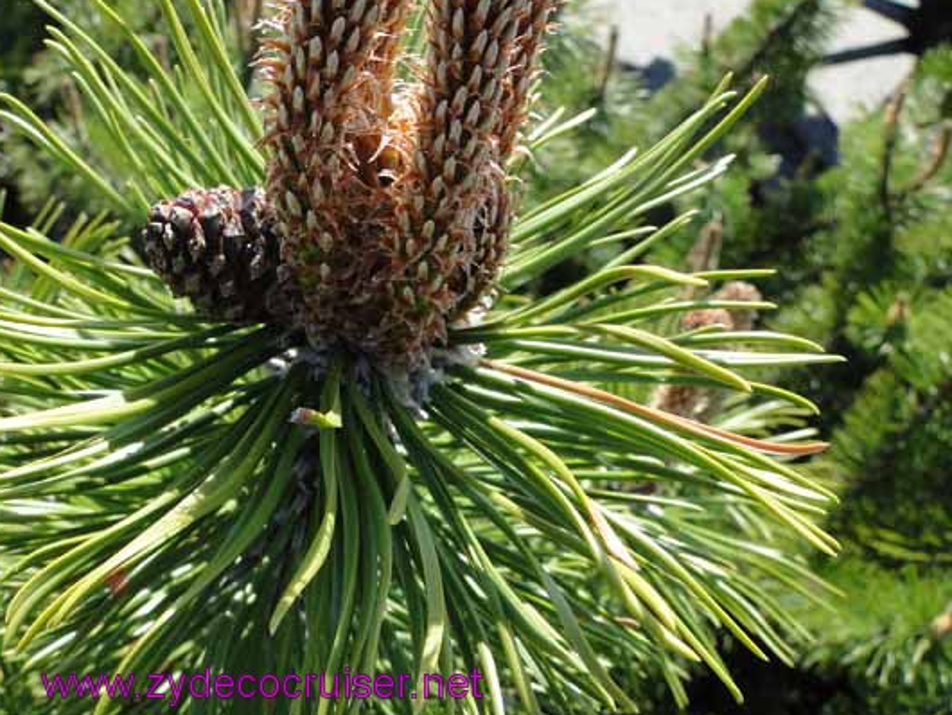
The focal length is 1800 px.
Input: Work out how far the spot at pixel (x=493, y=4) is from the camera's viewpoint. In m, please. Round it.
Output: 0.20 m.
Input: How far does the pine bud at pixel (x=338, y=87) lie from the point of view of this shot, in m? Round it.
Output: 0.20 m.
Input: Is the camera more than 0.4 m away from the brown pine cone at pixel (x=220, y=252)? (yes/no)
Output: No.
Input: Is the spot at pixel (x=191, y=266) less than 0.32 m from the camera? (yes/no)
Output: Yes.
Input: Between the pine bud at pixel (x=338, y=87) and the brown pine cone at pixel (x=220, y=252), what's the distance, in m? Round it.
Output: 0.03 m.
Input: What is the distance between the camera and the spot at pixel (x=369, y=202), in m? Round it.
Output: 0.22 m.
Input: Can you tell how far the spot at pixel (x=369, y=142) is from the camera, in m? Round it.
Output: 0.22 m.
